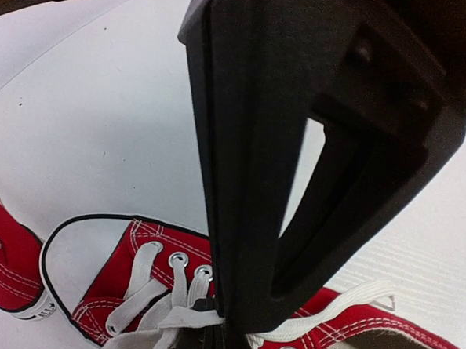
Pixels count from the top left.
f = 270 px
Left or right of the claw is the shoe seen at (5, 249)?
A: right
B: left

B

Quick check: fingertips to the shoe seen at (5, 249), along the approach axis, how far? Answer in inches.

0.8 in

